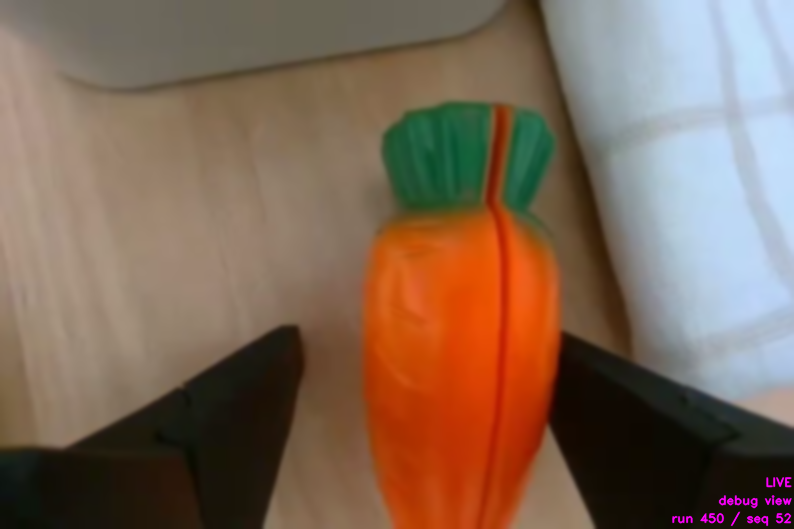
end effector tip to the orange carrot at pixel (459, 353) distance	4cm.
